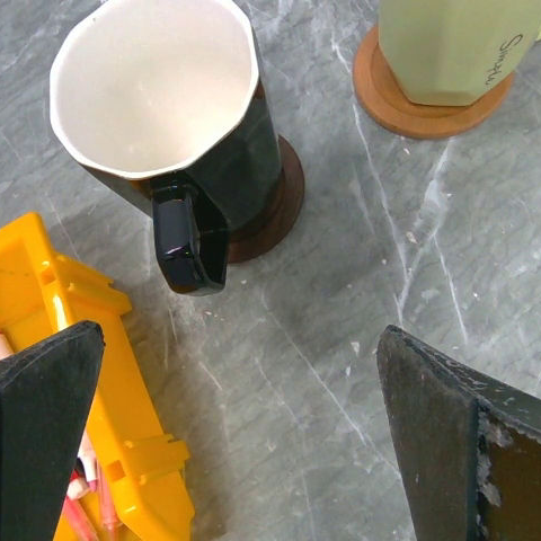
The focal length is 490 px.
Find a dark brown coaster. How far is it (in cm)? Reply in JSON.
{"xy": [263, 233], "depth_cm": 27.3}
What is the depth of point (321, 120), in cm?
29.5
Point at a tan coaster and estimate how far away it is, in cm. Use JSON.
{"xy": [415, 121], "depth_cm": 27.5}
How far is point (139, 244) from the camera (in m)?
0.298
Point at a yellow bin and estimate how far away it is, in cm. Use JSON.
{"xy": [7, 286], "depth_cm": 25.4}
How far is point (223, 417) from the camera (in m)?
0.262
